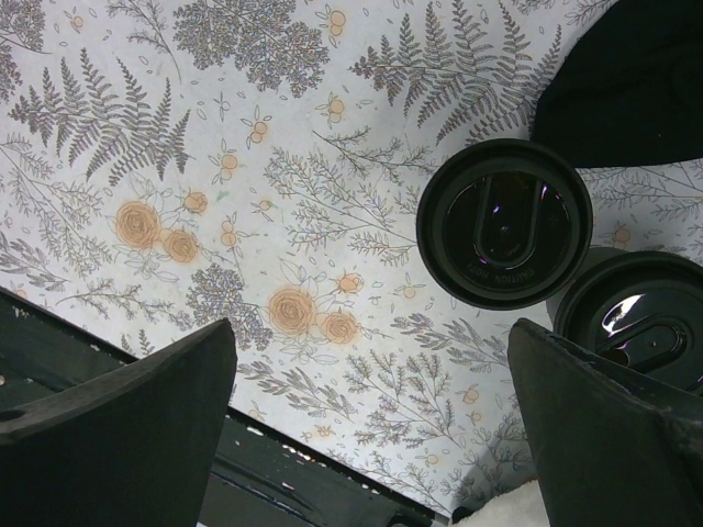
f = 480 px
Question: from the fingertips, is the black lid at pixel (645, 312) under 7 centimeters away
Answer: No.

